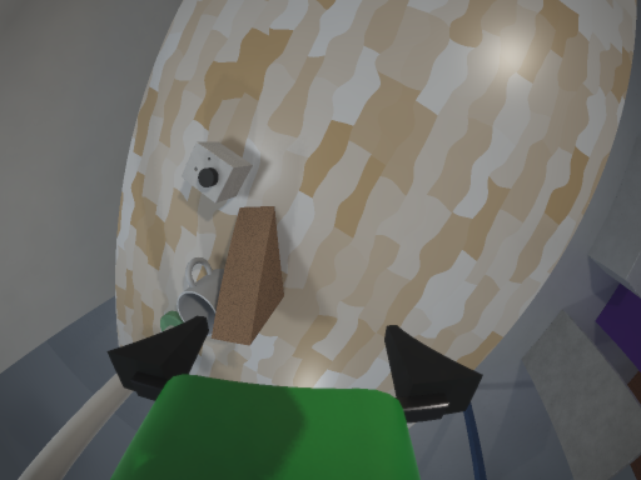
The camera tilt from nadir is 21 deg.
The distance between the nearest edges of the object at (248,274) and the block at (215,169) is 1.7 cm.
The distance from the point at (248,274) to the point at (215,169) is 14.4 cm.
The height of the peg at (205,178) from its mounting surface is 1.2 cm.
